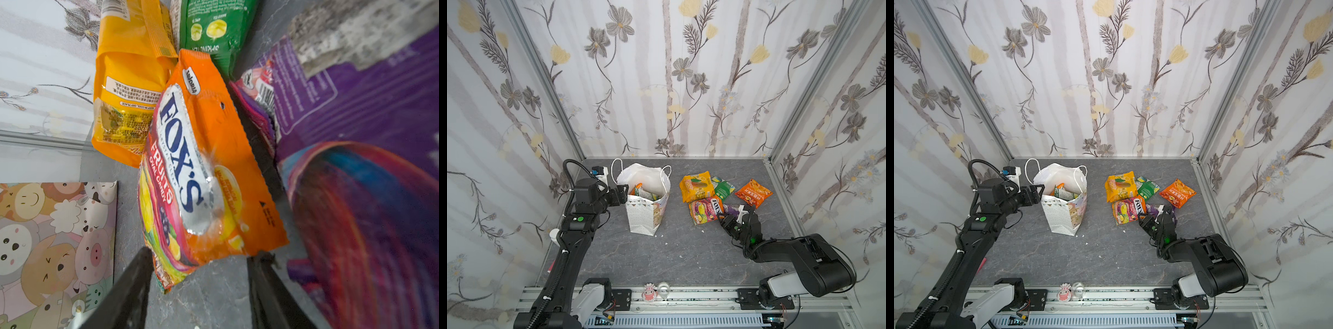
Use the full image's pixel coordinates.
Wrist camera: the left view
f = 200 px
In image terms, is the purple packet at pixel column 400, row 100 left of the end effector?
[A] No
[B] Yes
[A]
